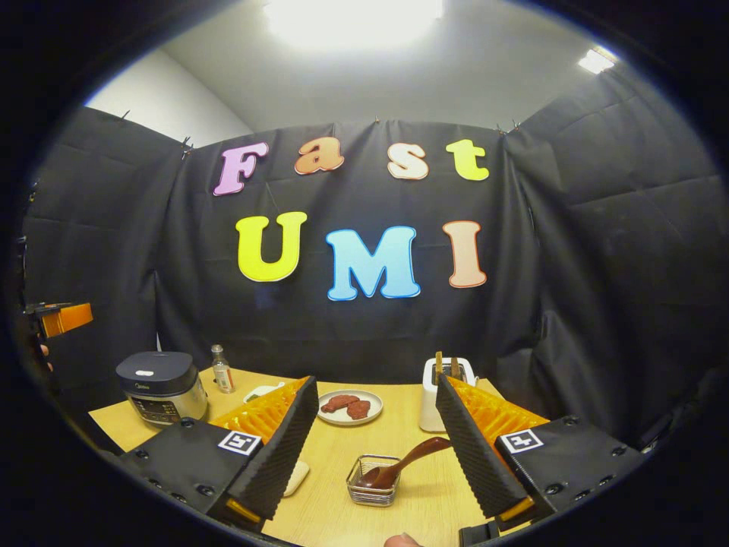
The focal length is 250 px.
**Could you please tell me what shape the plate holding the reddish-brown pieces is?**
The plate is round.

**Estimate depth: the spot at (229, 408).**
556 mm

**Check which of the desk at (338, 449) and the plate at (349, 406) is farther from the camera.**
the plate

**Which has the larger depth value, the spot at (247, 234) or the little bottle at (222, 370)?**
the spot at (247, 234)

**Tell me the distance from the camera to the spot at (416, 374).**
910 mm

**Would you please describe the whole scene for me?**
A light wooden table stands in front of a black cloth backdrop decorated with colourful letters that spell "Fast UMI". On the table are a dark rice cooker, a small bottle, a white toaster, a plate with reddish-brown pieces on it, and a small wire basket with a brown spoon in it. Two black and orange gripper jaws reach in from the bottom of the view.

